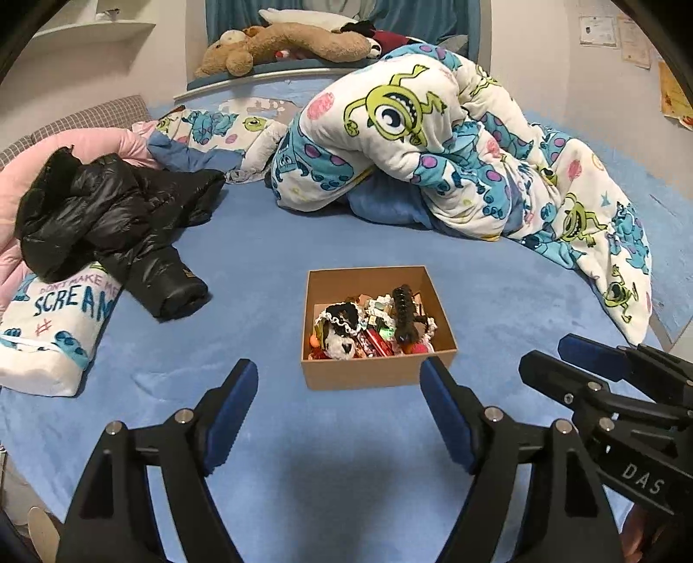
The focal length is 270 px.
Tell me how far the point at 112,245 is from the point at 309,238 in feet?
1.593

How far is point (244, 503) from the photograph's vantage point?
8.90 inches

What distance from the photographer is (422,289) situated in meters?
0.449

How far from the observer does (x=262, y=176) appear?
1.019m

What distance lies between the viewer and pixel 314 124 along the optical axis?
508mm

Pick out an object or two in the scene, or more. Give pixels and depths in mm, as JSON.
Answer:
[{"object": "blue bed", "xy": [498, 303], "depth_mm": 470}]

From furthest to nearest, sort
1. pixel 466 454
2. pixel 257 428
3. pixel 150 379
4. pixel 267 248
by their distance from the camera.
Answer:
pixel 267 248
pixel 150 379
pixel 257 428
pixel 466 454

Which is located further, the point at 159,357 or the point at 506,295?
the point at 506,295

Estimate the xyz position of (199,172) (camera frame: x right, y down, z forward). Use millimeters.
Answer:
(-509, -428, 801)

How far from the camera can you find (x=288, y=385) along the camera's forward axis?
0.362 metres

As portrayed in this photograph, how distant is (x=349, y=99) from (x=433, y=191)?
0.304 meters

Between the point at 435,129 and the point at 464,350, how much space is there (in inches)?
18.66

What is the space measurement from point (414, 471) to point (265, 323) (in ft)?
1.095

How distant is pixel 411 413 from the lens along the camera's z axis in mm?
324

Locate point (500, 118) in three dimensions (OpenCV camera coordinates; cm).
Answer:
(49.5, -52.9, 58.3)

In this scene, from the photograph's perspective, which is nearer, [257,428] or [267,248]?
[257,428]

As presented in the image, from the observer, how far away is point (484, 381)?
1.144 ft

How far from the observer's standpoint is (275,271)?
56.2cm
